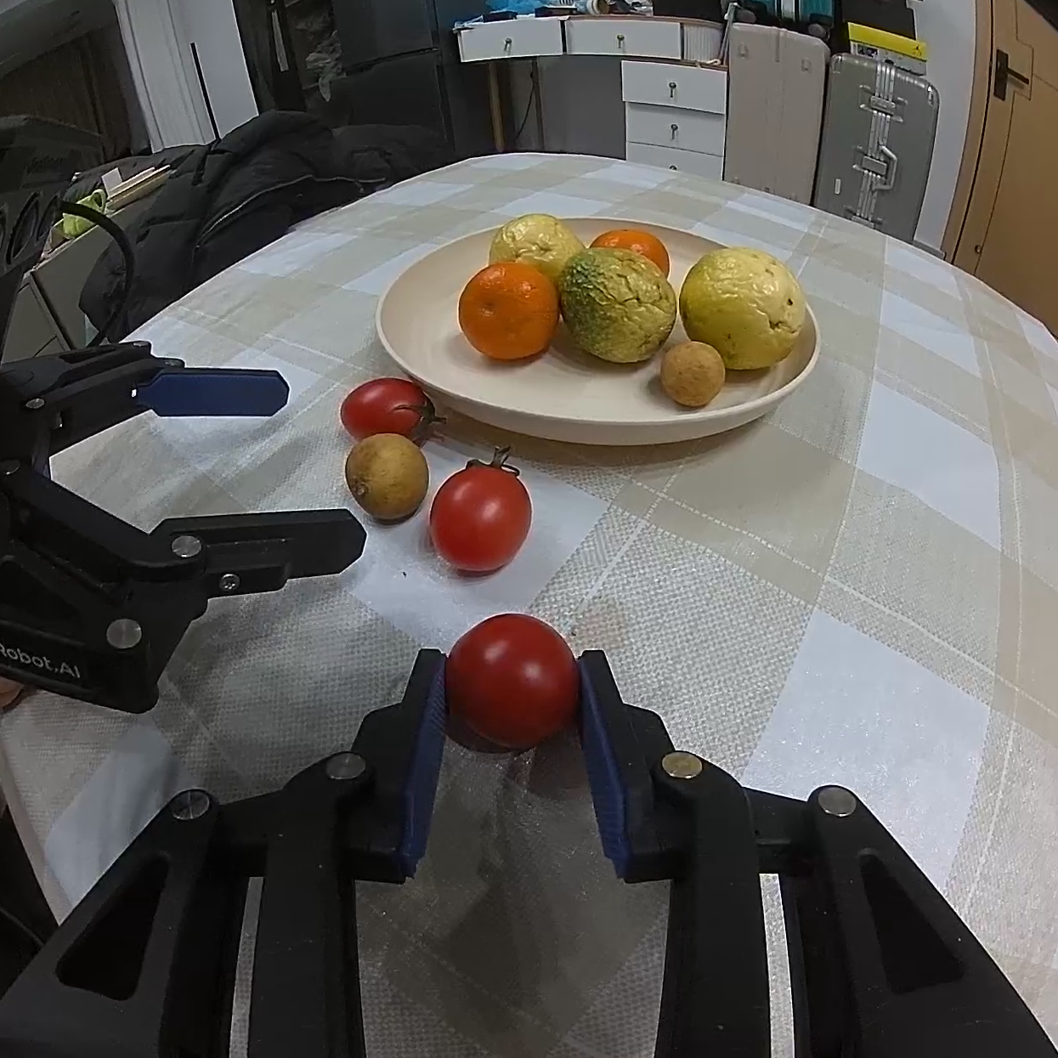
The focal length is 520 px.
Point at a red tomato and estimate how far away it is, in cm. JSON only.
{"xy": [511, 680], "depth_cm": 10.7}
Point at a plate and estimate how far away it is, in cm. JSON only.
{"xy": [572, 396], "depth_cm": 20.5}
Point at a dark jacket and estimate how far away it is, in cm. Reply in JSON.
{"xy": [237, 193], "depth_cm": 55.9}
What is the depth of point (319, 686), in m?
0.141
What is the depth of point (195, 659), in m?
0.147
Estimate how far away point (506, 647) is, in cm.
11.1
